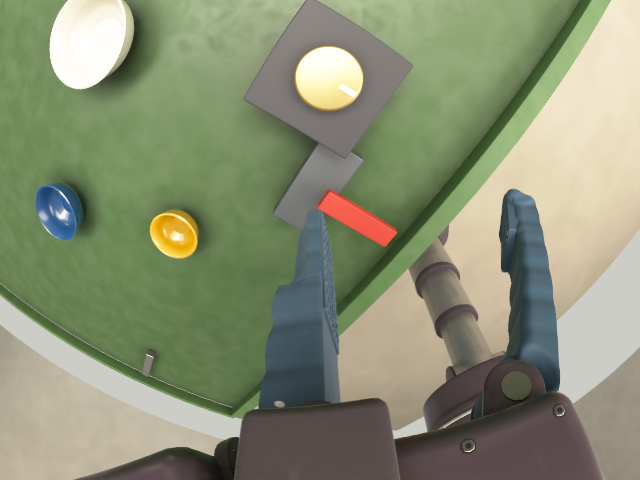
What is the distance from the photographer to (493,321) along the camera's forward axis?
1.875 metres

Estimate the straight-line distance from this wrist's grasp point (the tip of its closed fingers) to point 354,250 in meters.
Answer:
0.280

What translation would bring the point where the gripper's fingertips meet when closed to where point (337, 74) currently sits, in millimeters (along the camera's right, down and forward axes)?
(12, -156, 57)

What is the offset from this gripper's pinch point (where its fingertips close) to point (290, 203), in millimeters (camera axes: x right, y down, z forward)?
(-44, -42, 186)

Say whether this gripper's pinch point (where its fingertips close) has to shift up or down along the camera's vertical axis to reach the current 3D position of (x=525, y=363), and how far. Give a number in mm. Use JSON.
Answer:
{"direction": "down", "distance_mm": 48}

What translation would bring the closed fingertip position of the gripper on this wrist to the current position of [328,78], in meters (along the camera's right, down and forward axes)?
(0.003, -0.152, 0.059)

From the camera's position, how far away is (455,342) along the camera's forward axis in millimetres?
617

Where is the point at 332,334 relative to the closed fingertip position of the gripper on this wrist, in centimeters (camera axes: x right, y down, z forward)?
(0.0, 4.8, -7.5)

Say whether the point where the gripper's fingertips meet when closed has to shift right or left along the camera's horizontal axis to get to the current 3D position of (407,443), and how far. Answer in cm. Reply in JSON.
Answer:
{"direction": "right", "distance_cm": 1.7}

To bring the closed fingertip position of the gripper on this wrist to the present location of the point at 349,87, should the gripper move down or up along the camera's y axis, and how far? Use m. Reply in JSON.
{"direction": "up", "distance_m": 0.145}

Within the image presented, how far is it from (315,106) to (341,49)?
0.065m

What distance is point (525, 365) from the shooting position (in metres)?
0.077

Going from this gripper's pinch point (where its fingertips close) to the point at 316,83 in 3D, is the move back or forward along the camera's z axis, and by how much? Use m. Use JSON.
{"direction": "forward", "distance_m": 0.062}

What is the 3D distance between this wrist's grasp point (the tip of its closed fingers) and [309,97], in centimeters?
15.3

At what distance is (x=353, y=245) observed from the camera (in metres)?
0.472

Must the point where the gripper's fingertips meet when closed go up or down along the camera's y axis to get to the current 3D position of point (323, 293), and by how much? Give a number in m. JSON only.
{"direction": "down", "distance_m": 0.029}

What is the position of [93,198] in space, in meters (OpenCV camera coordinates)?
(-0.395, -0.072, 0.411)

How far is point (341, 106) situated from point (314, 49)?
0.212 ft

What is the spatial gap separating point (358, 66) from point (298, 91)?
0.065m

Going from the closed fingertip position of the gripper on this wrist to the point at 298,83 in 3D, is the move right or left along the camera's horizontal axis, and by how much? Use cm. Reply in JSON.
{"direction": "left", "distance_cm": 2.6}
